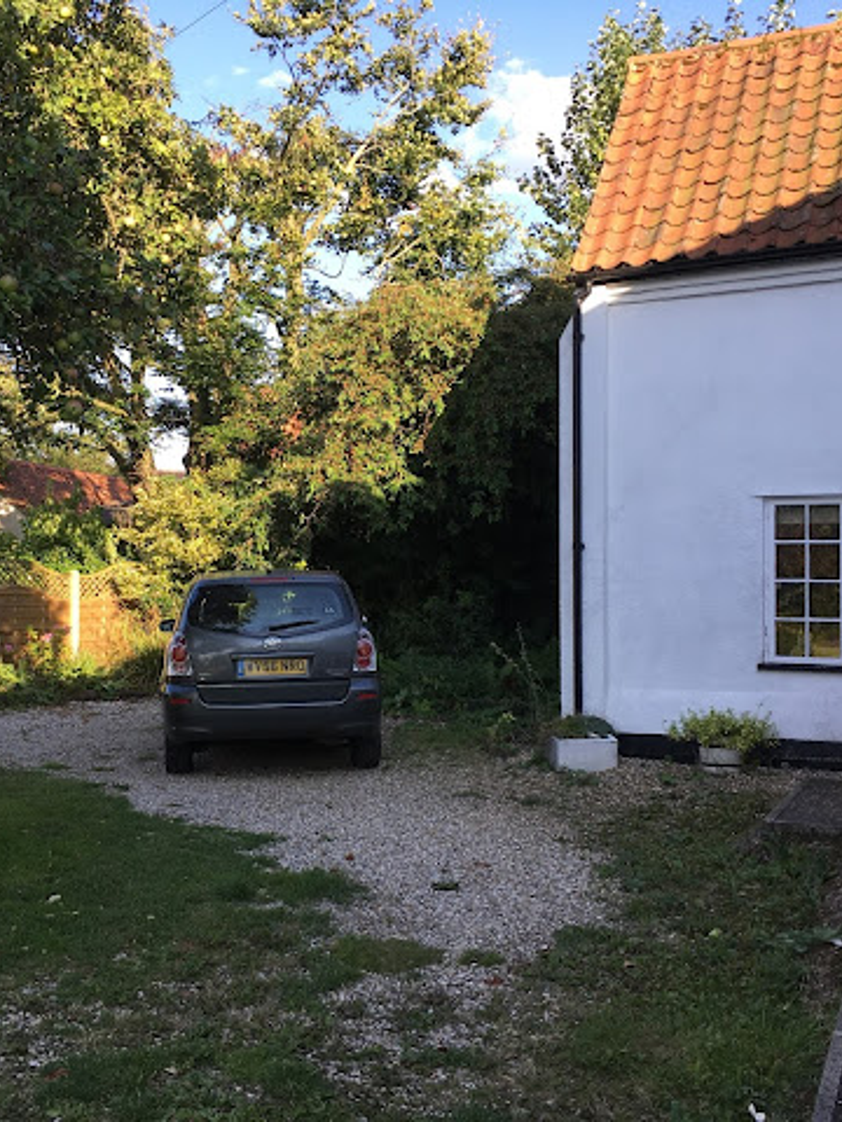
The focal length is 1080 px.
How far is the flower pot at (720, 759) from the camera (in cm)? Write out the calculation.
Edges: (697, 758), (744, 762)
Physical size: about 38.9 cm
Apparent size = sqrt((744 - 697)^2 + (762 - 758)^2) = 47 px
Depth = focal length * physical size / apparent size = 1080 * 38.9 / 47 = 893.9 cm
